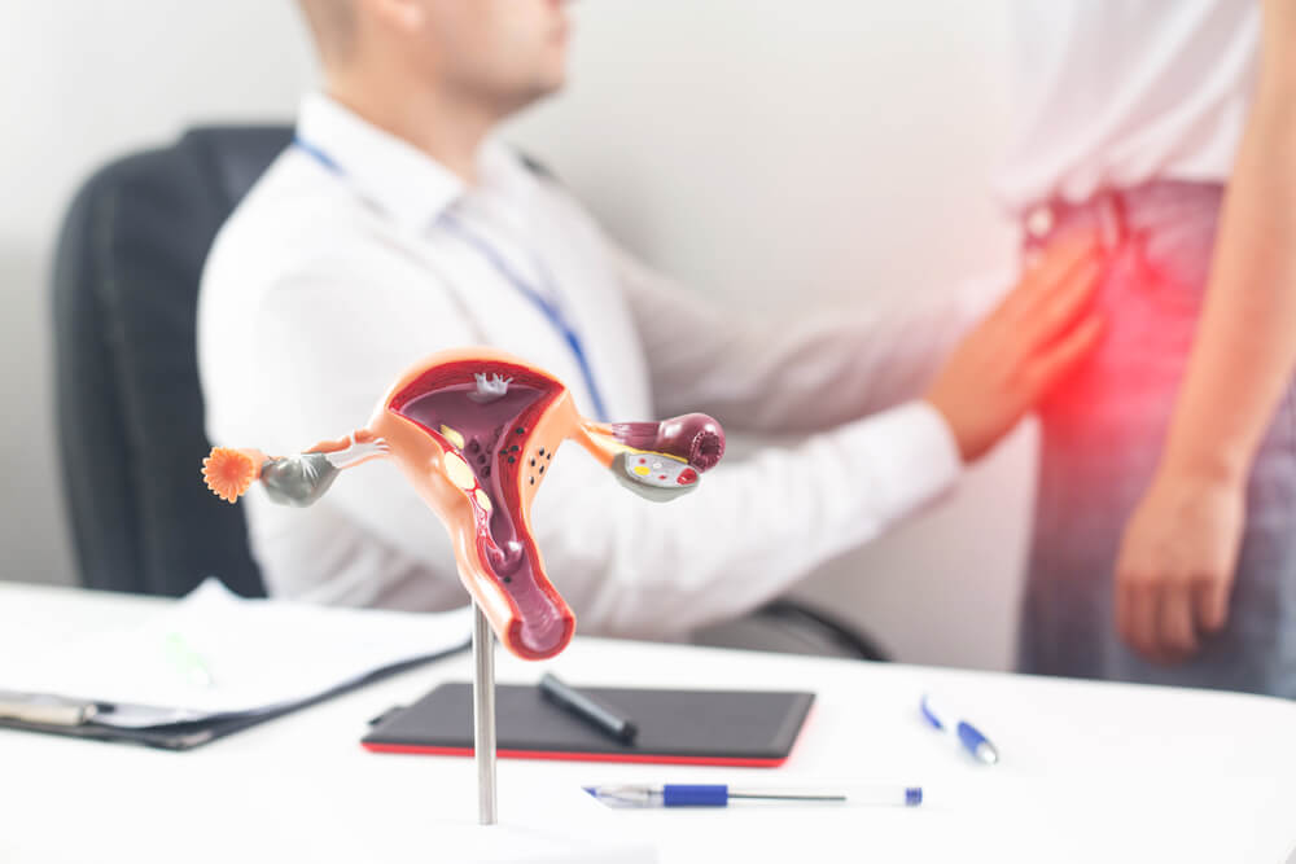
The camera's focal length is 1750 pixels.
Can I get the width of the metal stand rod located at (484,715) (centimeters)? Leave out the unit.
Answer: 0.8
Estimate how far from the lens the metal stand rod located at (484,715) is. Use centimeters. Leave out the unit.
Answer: 68.3
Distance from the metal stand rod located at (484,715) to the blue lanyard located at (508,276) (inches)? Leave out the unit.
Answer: 24.3
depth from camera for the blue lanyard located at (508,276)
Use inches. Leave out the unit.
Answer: 49.5
